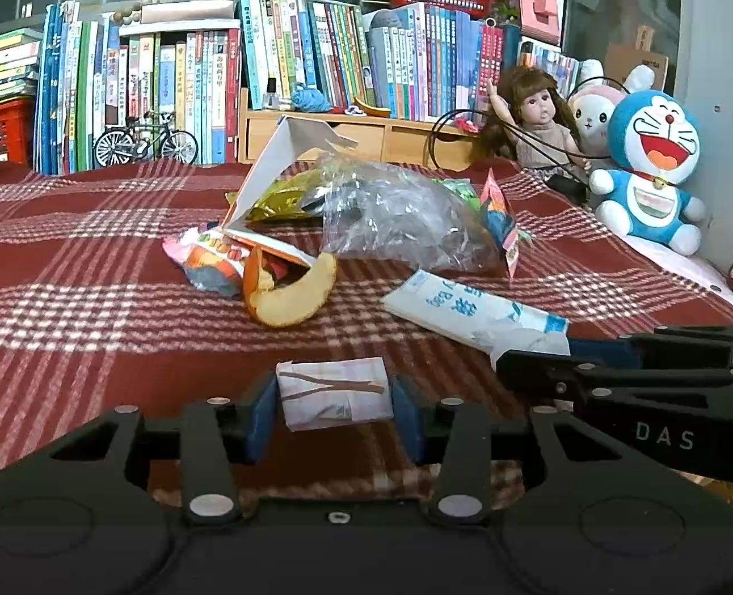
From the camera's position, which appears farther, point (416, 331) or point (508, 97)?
point (508, 97)

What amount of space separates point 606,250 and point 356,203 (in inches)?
13.45

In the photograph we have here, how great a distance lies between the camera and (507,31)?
0.677m

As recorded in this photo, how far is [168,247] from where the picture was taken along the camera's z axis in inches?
10.44

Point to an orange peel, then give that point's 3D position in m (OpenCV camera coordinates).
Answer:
(290,295), at (-0.045, -0.001, 0.247)

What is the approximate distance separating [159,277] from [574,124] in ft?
2.347

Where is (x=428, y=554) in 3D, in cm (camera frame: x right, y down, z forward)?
(0.9, 3.5, 5.0)

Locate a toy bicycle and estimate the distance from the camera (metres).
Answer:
(146,142), 0.584 metres

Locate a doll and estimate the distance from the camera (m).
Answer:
(534,122), 0.643 m

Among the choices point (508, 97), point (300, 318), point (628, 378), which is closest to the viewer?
point (628, 378)

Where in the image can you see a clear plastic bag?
(398, 219)

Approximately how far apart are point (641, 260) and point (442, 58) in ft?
1.659

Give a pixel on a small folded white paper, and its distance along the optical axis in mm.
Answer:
(334, 392), 148 mm

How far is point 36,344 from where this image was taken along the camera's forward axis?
0.606 ft

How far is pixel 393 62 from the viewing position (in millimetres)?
652

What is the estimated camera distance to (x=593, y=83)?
26.29 inches

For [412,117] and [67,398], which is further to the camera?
[412,117]

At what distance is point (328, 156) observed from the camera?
0.278 meters

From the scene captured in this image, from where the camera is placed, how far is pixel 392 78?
666 mm

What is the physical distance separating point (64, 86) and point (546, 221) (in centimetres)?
74.2

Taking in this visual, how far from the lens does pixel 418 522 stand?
5.9 centimetres

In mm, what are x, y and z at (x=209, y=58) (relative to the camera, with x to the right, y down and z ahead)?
(-247, -384, 568)

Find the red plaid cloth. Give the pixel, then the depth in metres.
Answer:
(29, 292), 0.223 metres
